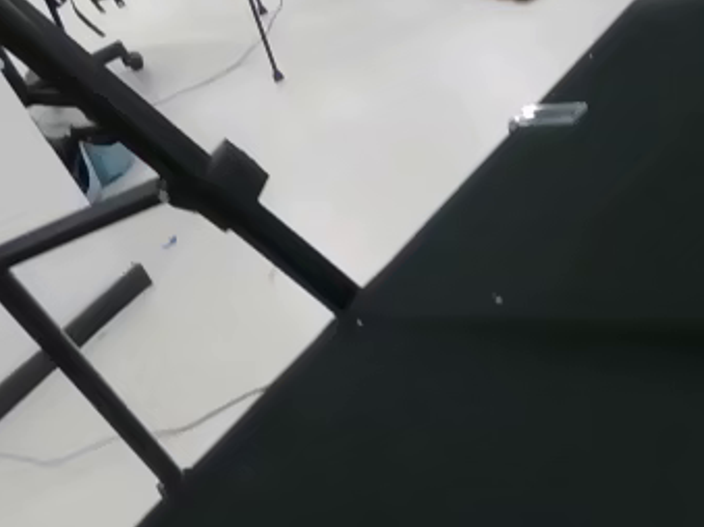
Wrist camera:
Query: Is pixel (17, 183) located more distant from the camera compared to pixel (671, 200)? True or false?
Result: True.
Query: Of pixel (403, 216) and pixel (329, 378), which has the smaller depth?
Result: Pixel (329, 378).
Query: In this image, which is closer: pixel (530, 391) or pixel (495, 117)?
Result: Pixel (530, 391).
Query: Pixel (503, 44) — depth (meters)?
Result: Roughly 2.90 m.
